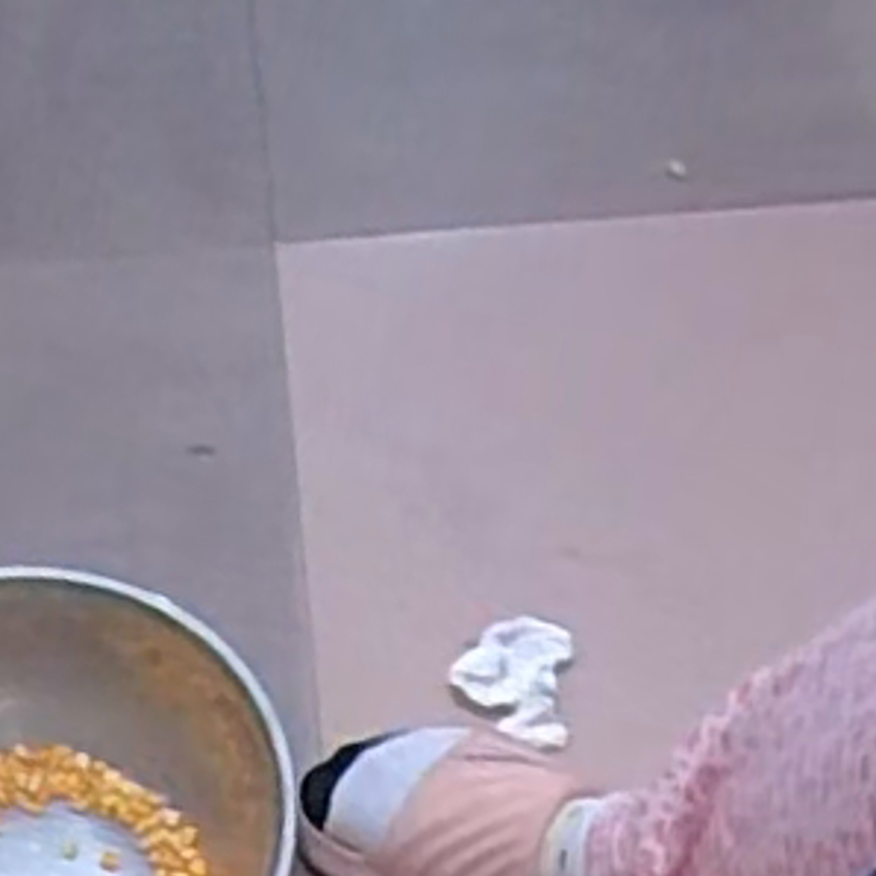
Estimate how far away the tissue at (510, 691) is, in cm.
92.9
